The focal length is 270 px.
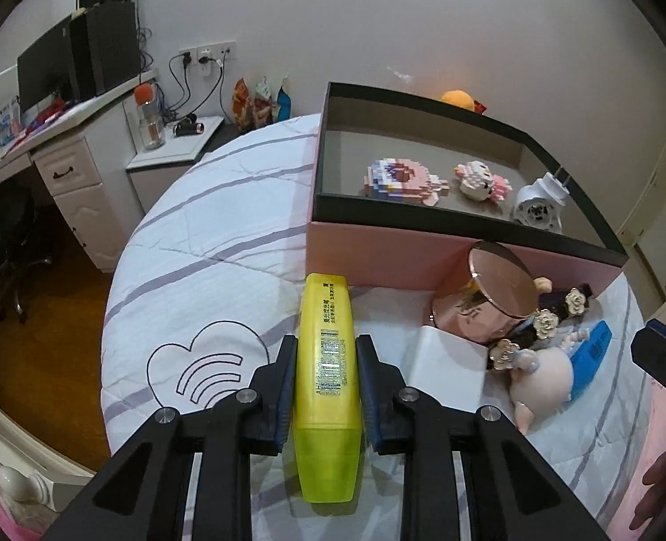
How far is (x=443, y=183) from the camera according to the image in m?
0.19

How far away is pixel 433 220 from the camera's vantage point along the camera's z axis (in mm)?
122

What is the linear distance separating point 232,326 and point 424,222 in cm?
10.8

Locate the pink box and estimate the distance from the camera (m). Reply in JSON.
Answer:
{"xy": [375, 252], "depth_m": 0.137}

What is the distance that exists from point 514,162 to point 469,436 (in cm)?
38.7

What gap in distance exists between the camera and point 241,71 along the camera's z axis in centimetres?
85.0

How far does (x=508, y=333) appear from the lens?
4.53 inches

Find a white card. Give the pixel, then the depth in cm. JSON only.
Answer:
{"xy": [446, 367], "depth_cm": 11.1}

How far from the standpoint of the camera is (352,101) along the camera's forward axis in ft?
0.90

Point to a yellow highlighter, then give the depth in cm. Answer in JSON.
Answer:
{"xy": [327, 363], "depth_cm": 10.3}

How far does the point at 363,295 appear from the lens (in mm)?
154

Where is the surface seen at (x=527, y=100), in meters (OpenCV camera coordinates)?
(0.987, -0.855, 0.910)

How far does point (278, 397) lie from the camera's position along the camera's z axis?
0.08 meters

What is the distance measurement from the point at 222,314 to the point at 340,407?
78mm

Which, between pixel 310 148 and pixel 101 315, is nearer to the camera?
pixel 310 148

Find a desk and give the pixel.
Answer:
(43, 159)

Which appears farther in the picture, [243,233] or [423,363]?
[243,233]

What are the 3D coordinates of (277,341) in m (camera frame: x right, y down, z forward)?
(-0.027, 0.035, 0.130)

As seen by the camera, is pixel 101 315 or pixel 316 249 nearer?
pixel 316 249

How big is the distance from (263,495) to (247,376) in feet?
0.19

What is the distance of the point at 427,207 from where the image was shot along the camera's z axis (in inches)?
4.61
